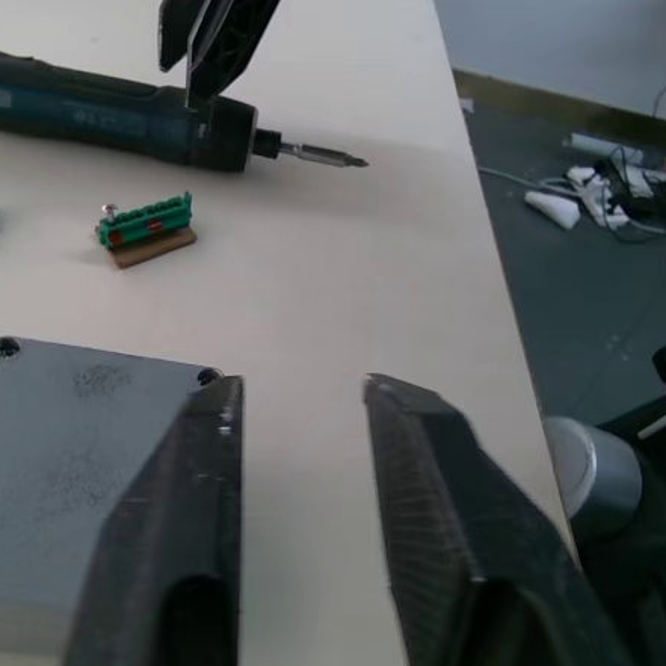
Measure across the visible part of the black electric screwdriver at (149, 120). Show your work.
Real size ≈ 3.2 cm
Edges: (143, 153), (156, 88)
Apparent size = √((156 − 143)² + (153 − 88)²) = 66 px
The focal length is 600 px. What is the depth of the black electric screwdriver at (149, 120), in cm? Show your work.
Distance = focal length × real size ÷ apparent size = 600 × 3.2 ÷ 66 = 29.1 cm
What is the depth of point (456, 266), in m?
0.314
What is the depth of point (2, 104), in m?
0.291
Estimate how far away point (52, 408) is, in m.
0.158
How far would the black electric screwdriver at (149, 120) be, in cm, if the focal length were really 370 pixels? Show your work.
Distance = focal length × real size ÷ apparent size = 370 × 3.2 ÷ 66 = 17.9 cm
